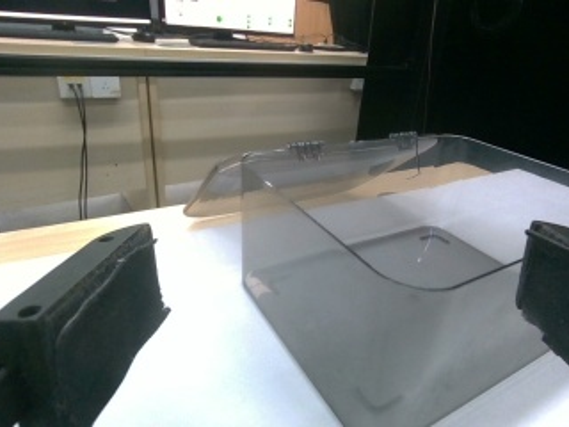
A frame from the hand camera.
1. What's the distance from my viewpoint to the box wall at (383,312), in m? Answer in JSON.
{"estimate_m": 0.156}
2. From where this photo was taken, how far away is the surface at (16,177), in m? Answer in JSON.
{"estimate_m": 1.223}
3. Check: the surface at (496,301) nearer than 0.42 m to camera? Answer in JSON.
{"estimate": true}
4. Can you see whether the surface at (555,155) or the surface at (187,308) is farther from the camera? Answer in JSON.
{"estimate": "surface at (555,155)"}
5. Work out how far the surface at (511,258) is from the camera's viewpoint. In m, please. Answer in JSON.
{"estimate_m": 0.336}
